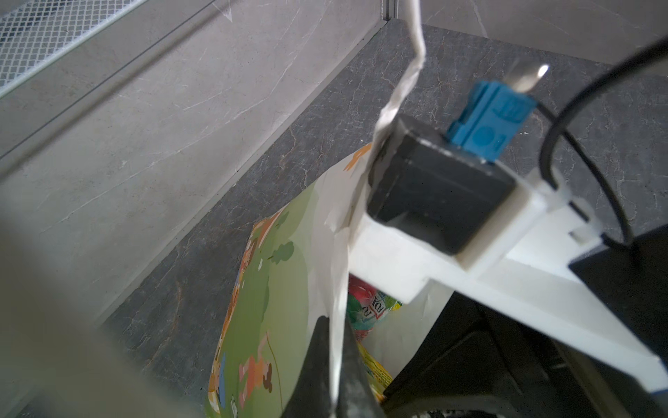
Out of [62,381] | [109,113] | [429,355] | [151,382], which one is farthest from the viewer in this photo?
[62,381]

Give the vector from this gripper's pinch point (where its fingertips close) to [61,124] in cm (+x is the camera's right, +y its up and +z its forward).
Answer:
(-31.9, 13.2, 18.0)

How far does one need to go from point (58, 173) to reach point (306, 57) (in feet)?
1.461

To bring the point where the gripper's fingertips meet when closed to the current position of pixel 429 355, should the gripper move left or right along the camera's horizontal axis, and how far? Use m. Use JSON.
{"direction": "right", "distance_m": 0.048}

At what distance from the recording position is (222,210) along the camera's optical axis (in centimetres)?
44.1

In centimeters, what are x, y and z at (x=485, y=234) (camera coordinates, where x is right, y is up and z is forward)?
(4.3, -1.0, 6.6)

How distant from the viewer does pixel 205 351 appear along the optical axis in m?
0.336

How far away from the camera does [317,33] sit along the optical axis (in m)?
0.510

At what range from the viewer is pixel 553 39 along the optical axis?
511 mm

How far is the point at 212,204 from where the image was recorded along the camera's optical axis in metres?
0.454

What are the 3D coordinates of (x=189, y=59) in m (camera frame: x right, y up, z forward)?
(-0.214, 0.192, 0.346)

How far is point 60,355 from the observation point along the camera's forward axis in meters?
0.371

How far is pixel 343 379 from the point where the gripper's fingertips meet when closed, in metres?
0.030

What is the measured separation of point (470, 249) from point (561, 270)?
46 millimetres

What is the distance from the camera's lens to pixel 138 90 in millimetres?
316

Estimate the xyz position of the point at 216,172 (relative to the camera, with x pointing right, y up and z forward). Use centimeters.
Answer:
(-23.2, 4.8, 46.1)

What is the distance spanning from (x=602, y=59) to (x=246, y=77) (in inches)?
28.41

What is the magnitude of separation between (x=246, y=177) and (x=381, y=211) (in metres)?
0.445

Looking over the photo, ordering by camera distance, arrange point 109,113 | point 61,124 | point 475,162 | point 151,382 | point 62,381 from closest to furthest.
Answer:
point 475,162
point 61,124
point 109,113
point 151,382
point 62,381

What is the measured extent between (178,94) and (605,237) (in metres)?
0.459

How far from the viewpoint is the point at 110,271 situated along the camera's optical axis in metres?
0.387

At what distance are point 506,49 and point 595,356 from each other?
2.066ft

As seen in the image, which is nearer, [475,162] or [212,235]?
[475,162]

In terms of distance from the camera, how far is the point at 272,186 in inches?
17.55

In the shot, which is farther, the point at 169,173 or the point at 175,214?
the point at 175,214

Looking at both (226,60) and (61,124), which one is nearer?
(61,124)

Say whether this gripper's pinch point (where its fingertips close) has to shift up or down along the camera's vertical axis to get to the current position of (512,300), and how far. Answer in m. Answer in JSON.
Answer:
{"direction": "up", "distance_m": 0.023}
